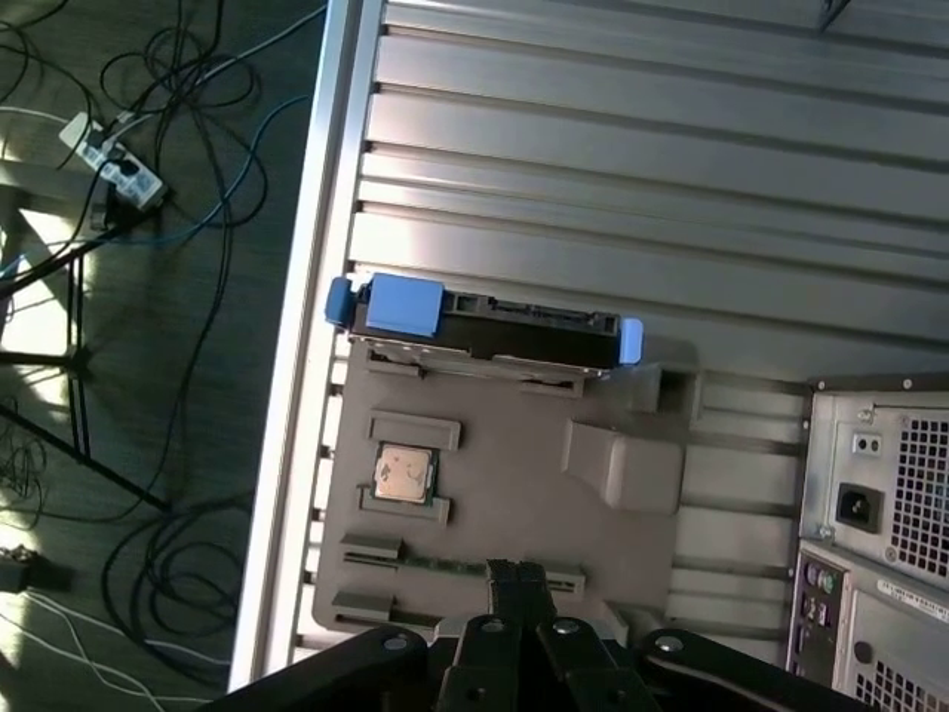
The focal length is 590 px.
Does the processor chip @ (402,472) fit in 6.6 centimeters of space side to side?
yes
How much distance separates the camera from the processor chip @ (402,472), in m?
0.357 meters
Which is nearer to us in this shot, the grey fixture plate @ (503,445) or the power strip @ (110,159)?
the grey fixture plate
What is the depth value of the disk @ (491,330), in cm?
22.2 centimeters
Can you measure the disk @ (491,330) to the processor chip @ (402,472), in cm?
16.4 centimeters
